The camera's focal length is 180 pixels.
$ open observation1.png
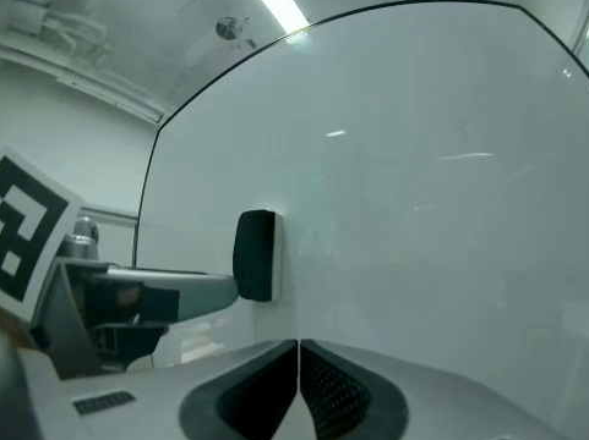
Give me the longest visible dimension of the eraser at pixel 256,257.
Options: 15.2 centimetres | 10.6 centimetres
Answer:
10.6 centimetres
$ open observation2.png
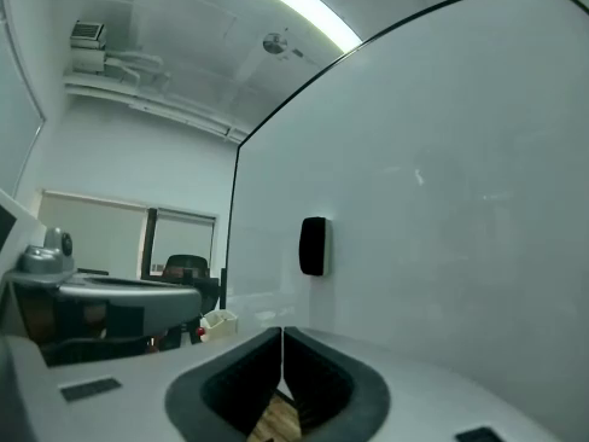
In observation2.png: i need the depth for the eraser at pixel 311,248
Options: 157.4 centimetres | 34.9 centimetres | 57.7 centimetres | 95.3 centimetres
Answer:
34.9 centimetres
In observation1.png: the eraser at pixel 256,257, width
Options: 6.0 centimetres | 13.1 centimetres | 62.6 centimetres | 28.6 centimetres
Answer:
6.0 centimetres
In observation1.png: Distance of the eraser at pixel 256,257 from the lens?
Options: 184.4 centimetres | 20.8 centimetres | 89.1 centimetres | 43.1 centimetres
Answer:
20.8 centimetres
